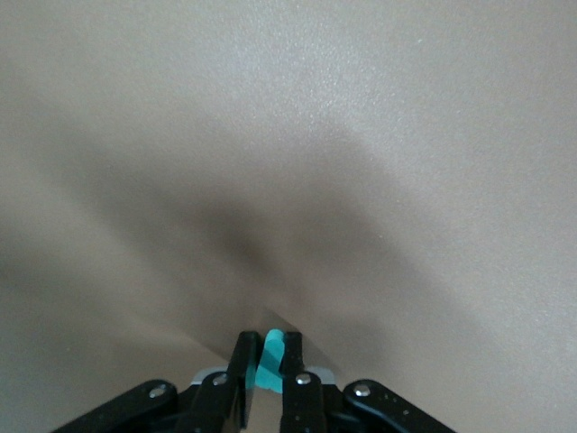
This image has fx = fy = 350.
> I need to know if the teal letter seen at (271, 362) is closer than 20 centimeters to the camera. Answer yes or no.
yes
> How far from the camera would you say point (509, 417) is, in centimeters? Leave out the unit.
16.5
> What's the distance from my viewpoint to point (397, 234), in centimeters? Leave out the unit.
14.7
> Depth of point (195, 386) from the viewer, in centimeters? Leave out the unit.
12.3
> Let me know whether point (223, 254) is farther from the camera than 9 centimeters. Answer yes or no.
yes
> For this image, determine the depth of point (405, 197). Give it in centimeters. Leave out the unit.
14.3
